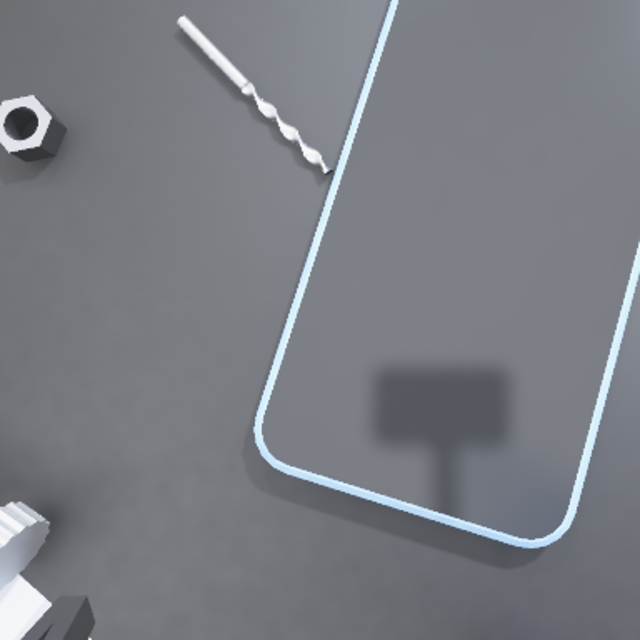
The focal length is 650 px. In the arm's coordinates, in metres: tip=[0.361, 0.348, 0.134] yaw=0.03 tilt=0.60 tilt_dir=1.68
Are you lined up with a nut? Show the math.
Nut: pixel (15, 125)
Where the gripper would land, going straight down: (416, 543)
Offset right in the image ≈ -0.096 m
Offset up in the image ≈ 0.098 m
Image right, in the arm's axes = (cos(yaw), sin(yaw)) = (cos(0.03), sin(0.03)) = (1.000, 0.030)
Image up, in the arm's axes = (-sin(yaw), cos(yaw)) = (-0.030, 1.000)
Move = offset right · image right + offset up · image up = -0.096 · (1.000, 0.030) + 0.098 · (-0.030, 1.000) = (-0.099, 0.095) m
Goal = tip + move = (0.361, 0.348) + (-0.099, 0.095) = (0.262, 0.443) m
Length of the move = √((-0.099)² + 0.095²) = 0.137 m
Lined up (within 0.02 m)? 0.137 ≥ 0.02, so no
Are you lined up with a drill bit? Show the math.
Drill bit: pixel (249, 90)
Where the gripper would land, going straight down: (416, 543)
Offset right in the image ≈ -0.039 m
Offset up in the image ≈ 0.106 m
Image right, in the arm's axes = (cos(yaw), sin(yaw)) = (cos(0.03), sin(0.03)) = (1.000, 0.030)
Image up, in the arm's axes = (-sin(yaw), cos(yaw)) = (-0.030, 1.000)
Move = offset right · image right + offset up · image up = -0.039 · (1.000, 0.030) + 0.106 · (-0.030, 1.000) = (-0.042, 0.105) m
Goal = tip + move = (0.361, 0.348) + (-0.042, 0.105) = (0.319, 0.453) m
Length of the move = √((-0.042)² + 0.105²) = 0.113 m
Lined up (within 0.02 m)? 0.113 ≥ 0.02, so no
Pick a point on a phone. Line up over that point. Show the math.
Phone: pixel (480, 259)
Where the gripper would land, going straight down: (416, 543)
Offset right in the image ≈ 0.016 m
Offset up in the image ≈ 0.062 m
Image right, in the arm's axes = (cos(yaw), sin(yaw)) = (cos(0.03), sin(0.03)) = (1.000, 0.030)
Image up, in the arm's axes = (-sin(yaw), cos(yaw)) = (-0.030, 1.000)
Move = offset right · image right + offset up · image up = 0.016 · (1.000, 0.030) + 0.062 · (-0.030, 1.000) = (0.014, 0.062) m
Goal = tip + move = (0.361, 0.348) + (0.014, 0.062) = (0.375, 0.410) m
Length of the move = √(0.014² + 0.062²) = 0.064 m
Already lined up (within 0.02 m)? 0.064 ≥ 0.02, so no
